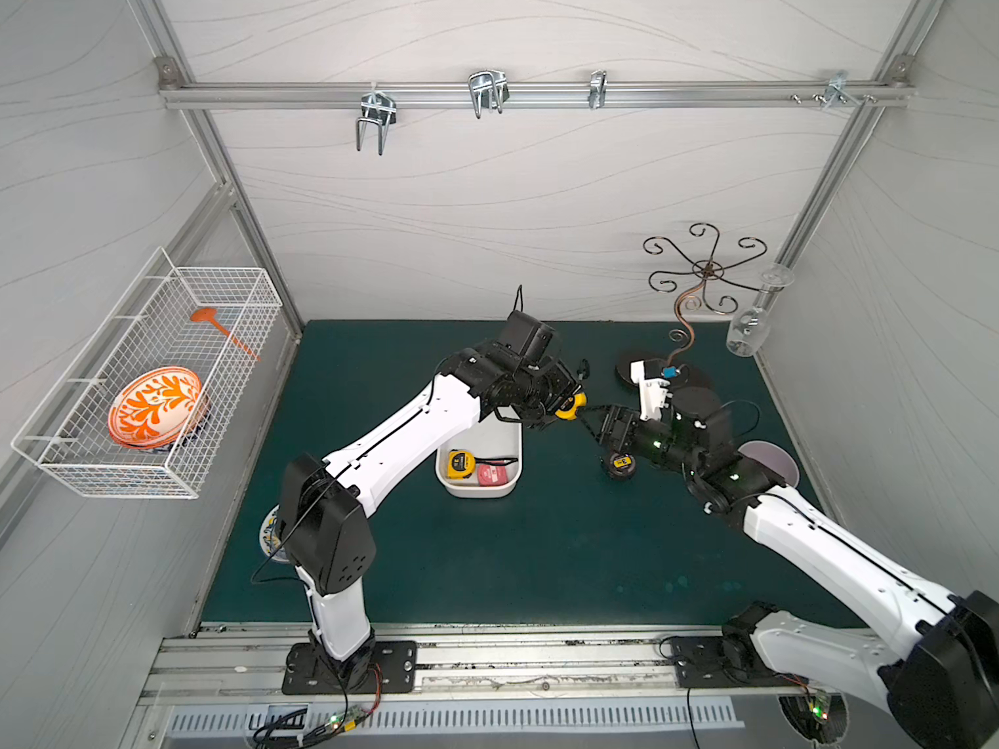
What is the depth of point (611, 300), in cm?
122.9
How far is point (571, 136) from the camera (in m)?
0.905
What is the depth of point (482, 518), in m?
0.916
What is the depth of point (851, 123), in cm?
88.4
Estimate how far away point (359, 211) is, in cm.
101.4
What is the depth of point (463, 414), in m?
0.543
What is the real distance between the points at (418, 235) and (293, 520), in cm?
74.0
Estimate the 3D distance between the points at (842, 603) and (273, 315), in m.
0.855
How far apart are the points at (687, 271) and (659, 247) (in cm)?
7.4
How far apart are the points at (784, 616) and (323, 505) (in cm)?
61.4
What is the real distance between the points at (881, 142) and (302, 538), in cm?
112.5
